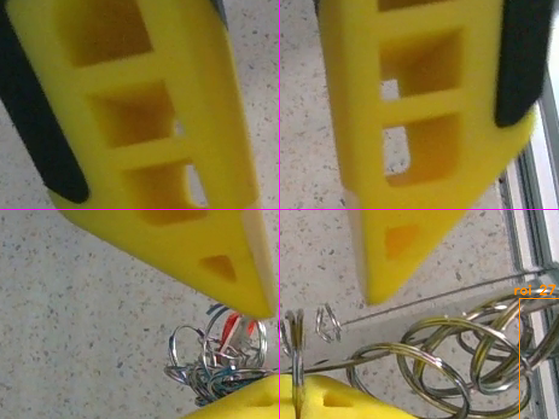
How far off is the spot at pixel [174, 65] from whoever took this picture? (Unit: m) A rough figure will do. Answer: ~0.06 m
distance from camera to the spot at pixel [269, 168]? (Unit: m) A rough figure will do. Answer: ~0.33 m
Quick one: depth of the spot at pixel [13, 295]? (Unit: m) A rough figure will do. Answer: ~0.34 m
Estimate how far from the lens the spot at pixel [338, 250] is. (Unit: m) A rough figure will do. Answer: ~0.30 m
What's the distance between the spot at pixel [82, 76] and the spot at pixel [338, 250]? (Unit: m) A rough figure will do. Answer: ~0.25 m
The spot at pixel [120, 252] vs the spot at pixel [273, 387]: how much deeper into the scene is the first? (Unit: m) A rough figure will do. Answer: ~0.25 m
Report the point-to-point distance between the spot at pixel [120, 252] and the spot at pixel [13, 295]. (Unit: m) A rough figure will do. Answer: ~0.09 m
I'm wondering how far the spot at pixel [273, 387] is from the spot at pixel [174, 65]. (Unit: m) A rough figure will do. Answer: ~0.06 m
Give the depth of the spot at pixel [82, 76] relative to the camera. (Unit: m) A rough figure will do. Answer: ~0.06 m
